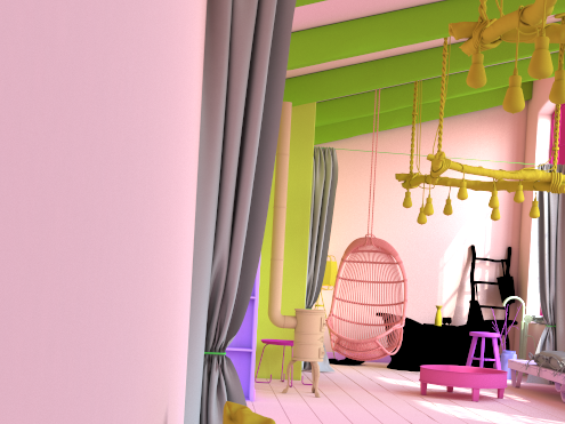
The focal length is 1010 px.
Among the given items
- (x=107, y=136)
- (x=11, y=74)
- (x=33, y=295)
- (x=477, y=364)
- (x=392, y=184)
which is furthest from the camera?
(x=392, y=184)

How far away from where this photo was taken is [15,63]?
375 mm

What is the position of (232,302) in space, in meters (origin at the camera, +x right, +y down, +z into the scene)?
(-0.22, 0.39, 4.40)

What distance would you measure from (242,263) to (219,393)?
0.59 meters

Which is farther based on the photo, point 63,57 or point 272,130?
point 272,130

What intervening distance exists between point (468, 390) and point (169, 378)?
9379mm

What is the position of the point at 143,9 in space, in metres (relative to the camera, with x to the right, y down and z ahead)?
(-0.13, -0.19, 0.97)

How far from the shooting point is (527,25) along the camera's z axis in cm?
495

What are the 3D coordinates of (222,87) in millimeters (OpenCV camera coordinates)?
(-267, -541, 4476)

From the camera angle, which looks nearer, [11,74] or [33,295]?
[11,74]

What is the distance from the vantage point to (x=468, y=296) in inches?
577

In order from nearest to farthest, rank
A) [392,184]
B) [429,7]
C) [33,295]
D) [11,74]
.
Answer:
[11,74], [33,295], [429,7], [392,184]

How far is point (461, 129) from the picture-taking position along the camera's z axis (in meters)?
14.8

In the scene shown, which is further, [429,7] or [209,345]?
[429,7]

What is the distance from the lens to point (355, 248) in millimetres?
10949

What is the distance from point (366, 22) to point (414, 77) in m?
2.18

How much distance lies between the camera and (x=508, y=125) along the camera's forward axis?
14.8 m

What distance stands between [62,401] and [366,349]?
33.0ft

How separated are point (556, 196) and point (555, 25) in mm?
7802

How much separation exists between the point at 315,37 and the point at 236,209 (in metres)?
4.16

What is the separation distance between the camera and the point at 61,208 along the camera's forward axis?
0.50 metres

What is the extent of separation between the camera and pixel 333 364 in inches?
537

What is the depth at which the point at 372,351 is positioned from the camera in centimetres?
1045
